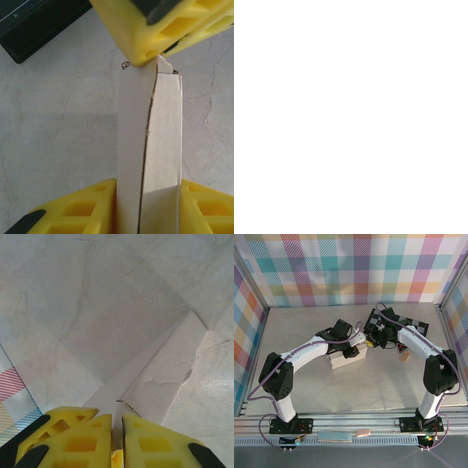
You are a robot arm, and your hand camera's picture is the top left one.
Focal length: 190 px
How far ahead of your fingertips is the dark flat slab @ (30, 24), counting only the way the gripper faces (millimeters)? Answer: It's 160 mm.
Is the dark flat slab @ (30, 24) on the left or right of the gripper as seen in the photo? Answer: It's left for the dark flat slab @ (30, 24).
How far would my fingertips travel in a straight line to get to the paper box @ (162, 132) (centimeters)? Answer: I estimate 3.7 cm.
